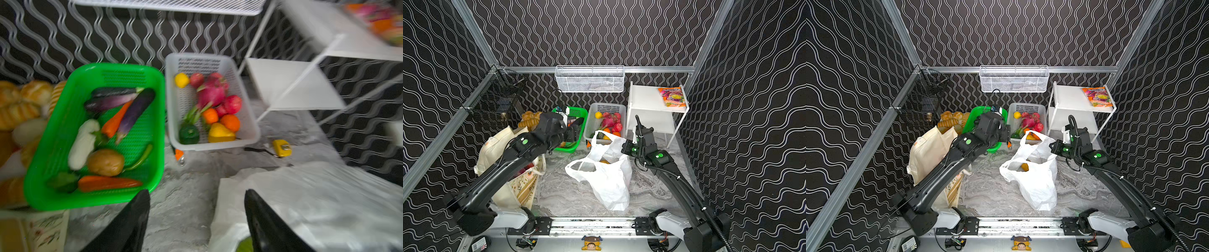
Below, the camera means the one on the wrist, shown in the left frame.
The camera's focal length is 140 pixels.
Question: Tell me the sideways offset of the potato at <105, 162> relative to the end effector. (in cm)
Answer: 22.6 to the left

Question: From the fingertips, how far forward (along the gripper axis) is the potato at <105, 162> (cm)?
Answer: 20.8

